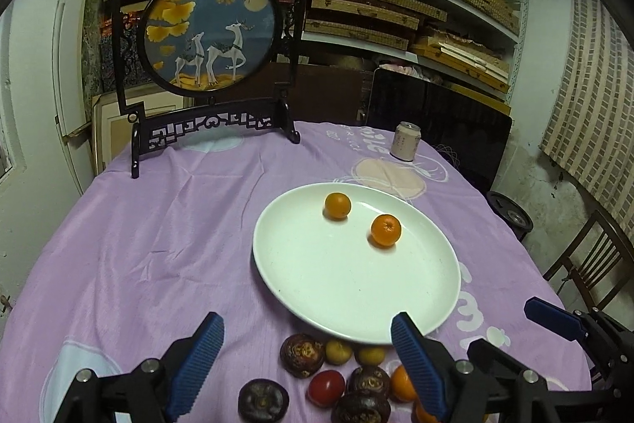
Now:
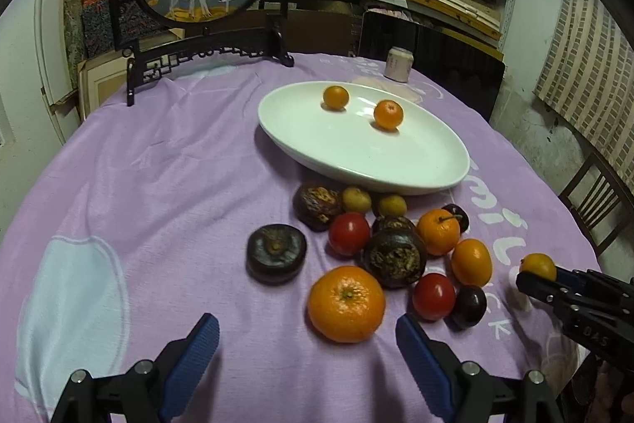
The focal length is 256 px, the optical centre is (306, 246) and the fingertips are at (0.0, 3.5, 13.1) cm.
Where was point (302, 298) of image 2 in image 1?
out of view
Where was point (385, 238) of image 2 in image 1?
[355, 401]
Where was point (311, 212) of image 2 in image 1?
[295, 367]
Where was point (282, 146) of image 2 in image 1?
[273, 293]
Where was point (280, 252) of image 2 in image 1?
[266, 408]
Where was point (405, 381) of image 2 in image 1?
out of view
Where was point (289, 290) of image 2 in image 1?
out of view
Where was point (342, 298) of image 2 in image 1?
out of view
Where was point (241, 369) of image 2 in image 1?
out of view
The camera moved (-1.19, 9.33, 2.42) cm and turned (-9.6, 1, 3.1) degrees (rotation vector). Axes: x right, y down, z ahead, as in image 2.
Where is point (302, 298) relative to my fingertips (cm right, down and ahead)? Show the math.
Match in image 1: out of view, so can't triangulate
Estimated depth ≈ 16.0 cm
Right of the camera = (x − centre x) × depth ÷ focal length = (302 − 306) × 16.0 ÷ 256 = -0.2 cm
Down from the camera = (y − centre y) × depth ÷ focal length = (298 − 246) × 16.0 ÷ 256 = 3.2 cm
From the fingertips = (right, down, depth) − fingertips = (-0.2, 3.2, 16.0) − (0.0, 3.5, 13.1) = (-0.2, -0.3, 2.9) cm
If I closed now, would that point be between the fingertips? no
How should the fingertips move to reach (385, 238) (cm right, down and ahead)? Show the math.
Match in image 1: (355, 401)
Lens distortion: too large to triangulate
Estimated depth ≈ 16.0 cm
Right of the camera ≈ 5.1 cm
Down from the camera ≈ -0.5 cm
From the fingertips = (right, down, depth) − fingertips = (5.1, -0.5, 16.0) − (0.0, 3.5, 13.1) = (5.1, -4.0, 2.9) cm
If I closed now, would that point be between the fingertips? no
